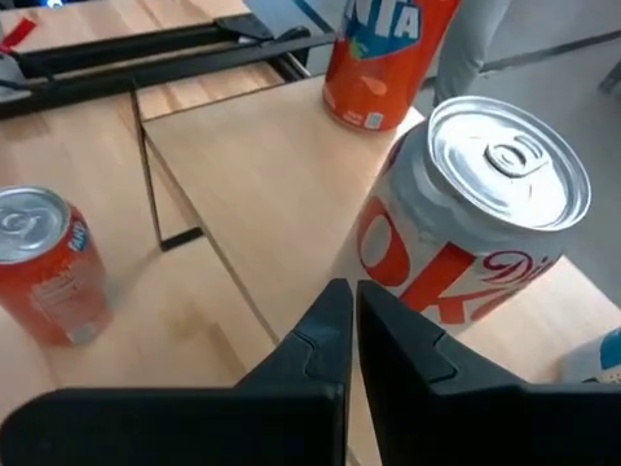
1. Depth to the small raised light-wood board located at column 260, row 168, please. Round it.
27 centimetres
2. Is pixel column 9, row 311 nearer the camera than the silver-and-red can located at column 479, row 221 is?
nope
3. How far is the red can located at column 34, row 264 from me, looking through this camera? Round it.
23 centimetres
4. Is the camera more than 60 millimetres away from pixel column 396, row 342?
yep
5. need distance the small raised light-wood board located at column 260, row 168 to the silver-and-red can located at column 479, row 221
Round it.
16 centimetres
